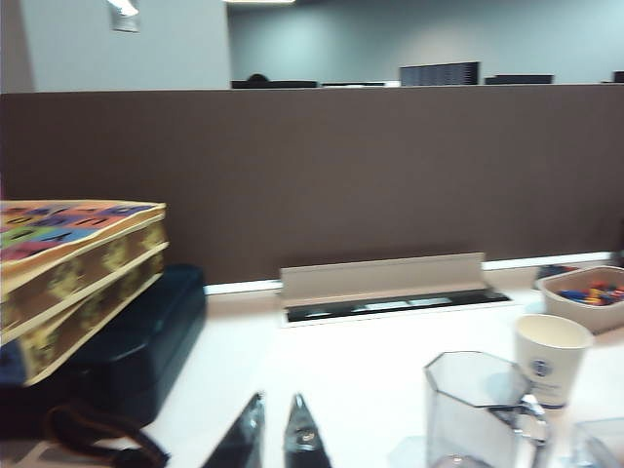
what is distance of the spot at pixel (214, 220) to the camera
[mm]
Around 739 mm.

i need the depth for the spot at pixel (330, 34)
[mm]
Around 4328 mm.

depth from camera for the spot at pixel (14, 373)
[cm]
Around 37.7 cm.

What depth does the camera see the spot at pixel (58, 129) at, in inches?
Around 26.0 in.

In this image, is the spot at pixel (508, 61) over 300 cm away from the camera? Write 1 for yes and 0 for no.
1

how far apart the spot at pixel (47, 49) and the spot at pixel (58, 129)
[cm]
Around 127.2 cm.

